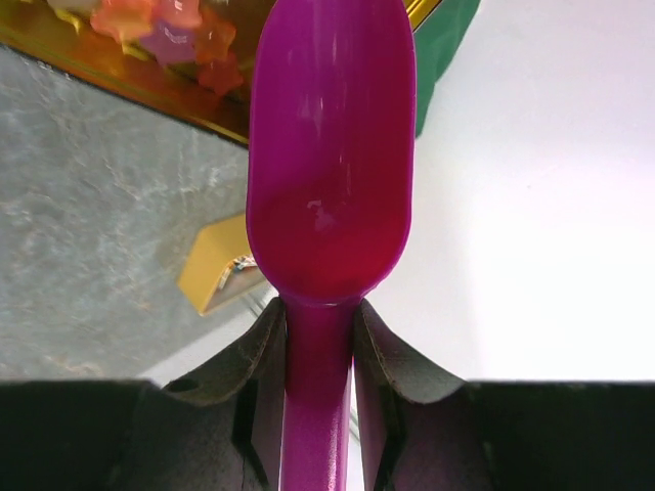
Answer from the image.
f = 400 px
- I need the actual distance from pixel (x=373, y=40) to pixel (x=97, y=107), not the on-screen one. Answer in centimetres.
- 18.4 centimetres
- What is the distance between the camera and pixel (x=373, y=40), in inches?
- 4.4 inches
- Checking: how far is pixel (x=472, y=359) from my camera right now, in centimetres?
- 63.4 centimetres
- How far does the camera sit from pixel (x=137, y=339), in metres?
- 0.541 metres
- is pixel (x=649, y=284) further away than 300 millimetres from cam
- yes
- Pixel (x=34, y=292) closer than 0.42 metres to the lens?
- yes
